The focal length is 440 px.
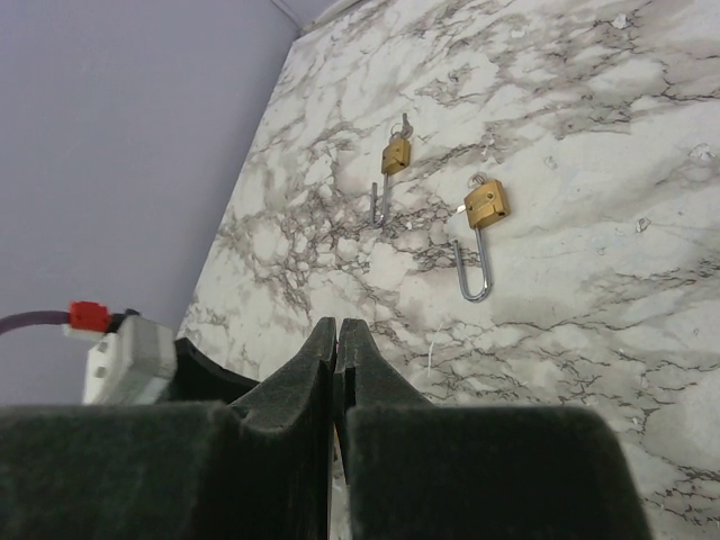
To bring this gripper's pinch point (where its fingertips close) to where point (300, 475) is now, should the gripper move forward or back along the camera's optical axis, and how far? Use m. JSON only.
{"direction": "back", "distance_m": 0.096}

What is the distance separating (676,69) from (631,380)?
182mm

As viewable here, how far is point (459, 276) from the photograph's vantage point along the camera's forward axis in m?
0.322

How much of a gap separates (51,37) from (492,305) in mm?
684

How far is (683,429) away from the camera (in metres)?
0.200

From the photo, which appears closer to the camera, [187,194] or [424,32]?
[424,32]

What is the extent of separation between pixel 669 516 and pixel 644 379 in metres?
0.060

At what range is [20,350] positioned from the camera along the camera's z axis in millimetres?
643

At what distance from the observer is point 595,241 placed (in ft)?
0.847

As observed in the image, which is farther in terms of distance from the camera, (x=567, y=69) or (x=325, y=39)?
(x=325, y=39)

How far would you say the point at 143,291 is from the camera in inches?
28.56

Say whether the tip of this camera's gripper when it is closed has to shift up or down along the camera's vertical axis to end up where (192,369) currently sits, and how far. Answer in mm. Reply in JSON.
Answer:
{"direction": "down", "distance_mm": 47}

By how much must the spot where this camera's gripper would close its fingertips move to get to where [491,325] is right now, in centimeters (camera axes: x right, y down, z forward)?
(9.2, 1.7, 14.4)

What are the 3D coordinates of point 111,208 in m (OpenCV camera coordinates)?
(-0.385, -0.098, 0.677)

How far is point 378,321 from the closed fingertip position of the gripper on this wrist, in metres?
0.230

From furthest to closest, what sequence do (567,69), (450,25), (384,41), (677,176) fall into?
1. (384,41)
2. (450,25)
3. (567,69)
4. (677,176)

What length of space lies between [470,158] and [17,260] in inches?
25.13

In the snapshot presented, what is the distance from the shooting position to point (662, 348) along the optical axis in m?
0.216

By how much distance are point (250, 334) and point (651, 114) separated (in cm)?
45.3

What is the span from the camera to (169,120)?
0.701 metres

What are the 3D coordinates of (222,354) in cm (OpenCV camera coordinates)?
(-18.5, 11.0, 58.5)

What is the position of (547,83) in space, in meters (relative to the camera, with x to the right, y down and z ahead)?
(0.136, -0.138, 0.322)

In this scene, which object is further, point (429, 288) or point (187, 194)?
point (187, 194)

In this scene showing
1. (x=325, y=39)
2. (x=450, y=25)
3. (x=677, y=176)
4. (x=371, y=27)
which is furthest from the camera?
(x=325, y=39)

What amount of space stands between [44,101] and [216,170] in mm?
251

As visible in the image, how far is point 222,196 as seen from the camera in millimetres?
771

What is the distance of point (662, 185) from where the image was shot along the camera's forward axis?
0.787 ft
